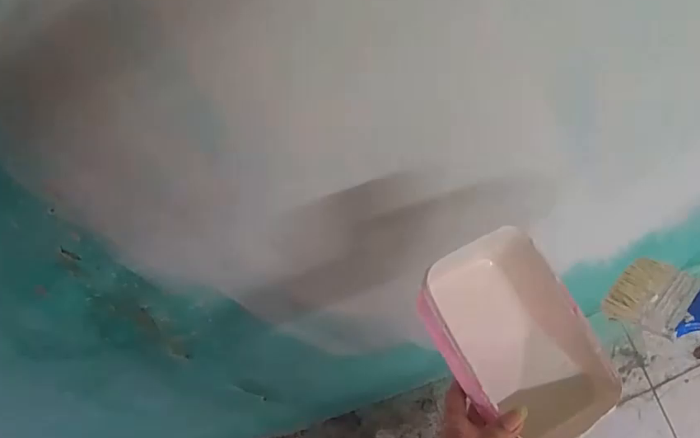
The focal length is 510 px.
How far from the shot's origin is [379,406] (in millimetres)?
1465

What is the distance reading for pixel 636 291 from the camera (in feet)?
1.16

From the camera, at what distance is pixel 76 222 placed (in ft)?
1.84

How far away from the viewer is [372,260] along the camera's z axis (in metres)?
0.79

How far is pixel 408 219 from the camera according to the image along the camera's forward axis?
71.1cm

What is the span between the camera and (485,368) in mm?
446

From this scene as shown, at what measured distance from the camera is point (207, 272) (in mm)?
731

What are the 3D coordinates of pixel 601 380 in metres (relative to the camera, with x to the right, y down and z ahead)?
(0.211, 0.142, 0.384)

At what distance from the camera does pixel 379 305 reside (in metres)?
0.92

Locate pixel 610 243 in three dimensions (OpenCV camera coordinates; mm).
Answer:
(516, 47, 915)

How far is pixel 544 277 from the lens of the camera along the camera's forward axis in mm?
411
